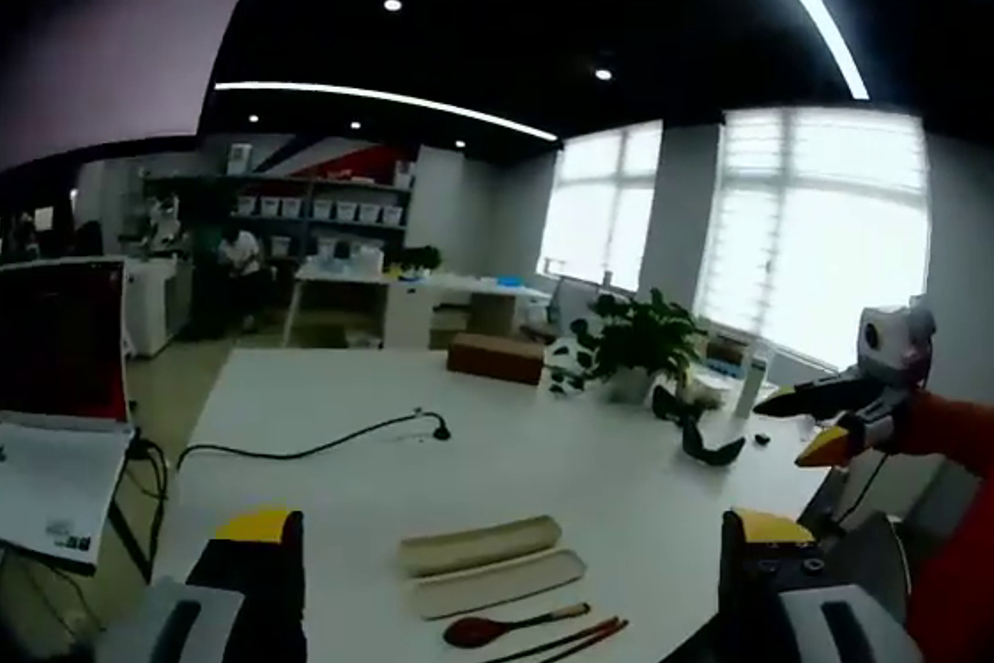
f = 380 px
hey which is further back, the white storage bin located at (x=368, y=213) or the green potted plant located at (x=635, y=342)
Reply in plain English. The white storage bin is deeper.
